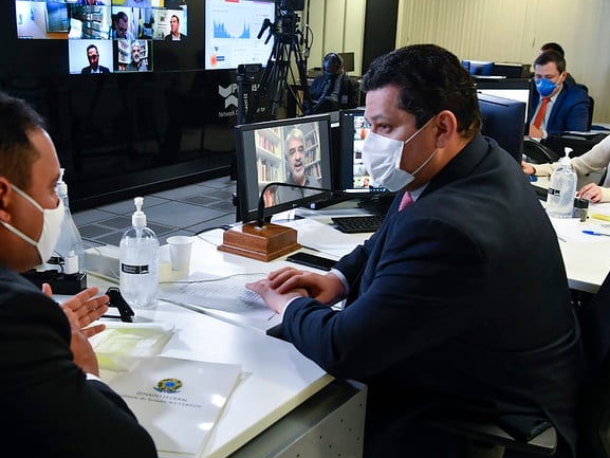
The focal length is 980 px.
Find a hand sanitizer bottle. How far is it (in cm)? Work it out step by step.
Position in the image: (140, 261)
Edge pixels: (137, 197), (141, 307)
Apparent span = sqrt((141 - 137)**2 + (307 - 197)**2) = 110 px
Actual span ~ 23.3 cm
Distance = focal length * actual span / apparent span = 980 * 23.3 / 110 = 207.6 cm
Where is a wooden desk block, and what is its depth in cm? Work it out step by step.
Position in the image: (260, 241)
Edge pixels: (218, 245), (296, 240)
Apparent span = sqrt((296 - 218)**2 + (245 - 240)**2) = 78 px
Actual span ~ 19.1 cm
Distance = focal length * actual span / apparent span = 980 * 19.1 / 78 = 240.0 cm
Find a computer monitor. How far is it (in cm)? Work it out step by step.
Position in the image: (280, 162)
Edge pixels: (237, 214), (329, 118)
Apparent span = sqrt((329 - 237)**2 + (214 - 118)**2) = 133 px
Actual span ~ 33.9 cm
Distance = focal length * actual span / apparent span = 980 * 33.9 / 133 = 249.8 cm
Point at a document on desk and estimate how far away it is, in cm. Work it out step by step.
Position in the image: (177, 402)
Edge pixels: (107, 383), (220, 414)
Apparent span = sqrt((220 - 107)**2 + (414 - 383)**2) = 117 px
Actual span ~ 20.6 cm
Distance = focal length * actual span / apparent span = 980 * 20.6 / 117 = 172.5 cm
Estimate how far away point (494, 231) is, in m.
1.743
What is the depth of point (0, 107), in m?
1.475
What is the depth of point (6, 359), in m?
1.350
